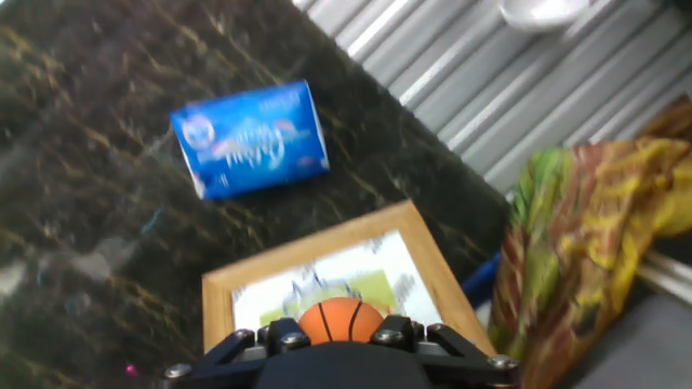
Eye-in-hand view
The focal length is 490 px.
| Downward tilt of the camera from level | 74° |
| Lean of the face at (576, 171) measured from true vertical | 46° |
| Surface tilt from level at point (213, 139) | 14° |
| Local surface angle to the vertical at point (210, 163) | 78° |
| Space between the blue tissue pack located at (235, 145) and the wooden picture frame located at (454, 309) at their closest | 7 cm |
